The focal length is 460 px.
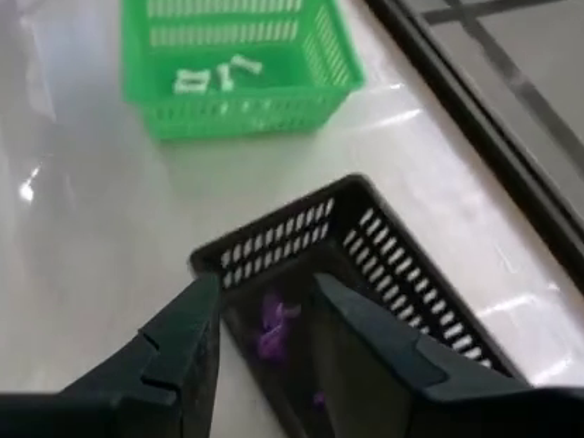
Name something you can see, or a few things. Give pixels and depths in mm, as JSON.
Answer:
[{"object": "green basket", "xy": [232, 57], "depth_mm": 360}]

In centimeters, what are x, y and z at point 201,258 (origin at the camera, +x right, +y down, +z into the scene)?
(-4.6, 2.0, 22.7)

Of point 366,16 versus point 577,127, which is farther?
point 577,127

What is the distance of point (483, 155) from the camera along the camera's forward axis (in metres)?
0.358

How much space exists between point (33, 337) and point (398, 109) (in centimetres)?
30.3

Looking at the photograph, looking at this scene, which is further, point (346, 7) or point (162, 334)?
point (346, 7)

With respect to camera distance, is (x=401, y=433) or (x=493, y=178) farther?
(x=493, y=178)

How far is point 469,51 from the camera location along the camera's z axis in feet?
5.690

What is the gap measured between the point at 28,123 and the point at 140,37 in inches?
4.00

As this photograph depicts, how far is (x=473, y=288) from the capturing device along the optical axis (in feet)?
1.007

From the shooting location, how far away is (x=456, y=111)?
370 mm

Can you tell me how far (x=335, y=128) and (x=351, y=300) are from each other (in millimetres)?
272

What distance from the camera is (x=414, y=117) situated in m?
0.368

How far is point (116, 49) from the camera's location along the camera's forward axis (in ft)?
1.158

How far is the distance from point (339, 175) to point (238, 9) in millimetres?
147

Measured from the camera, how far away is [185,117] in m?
0.293

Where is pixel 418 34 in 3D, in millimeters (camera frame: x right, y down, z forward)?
(103, -152, 392)

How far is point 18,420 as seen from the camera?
31 millimetres
